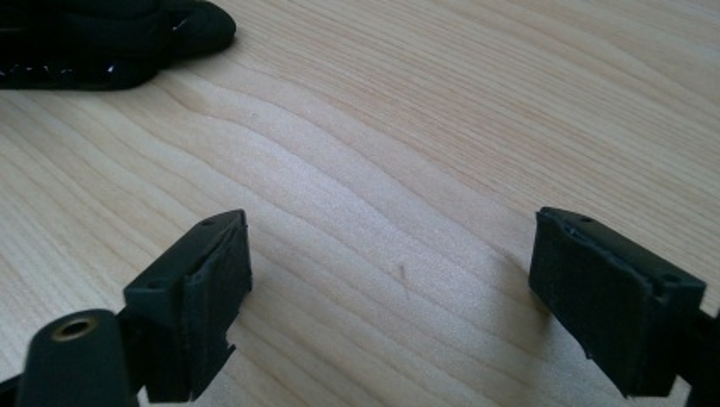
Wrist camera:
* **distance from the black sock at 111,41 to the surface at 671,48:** 0.22 metres
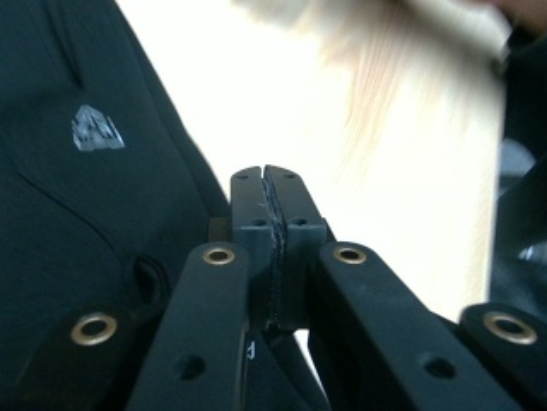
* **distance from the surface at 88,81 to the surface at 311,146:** 0.10 metres
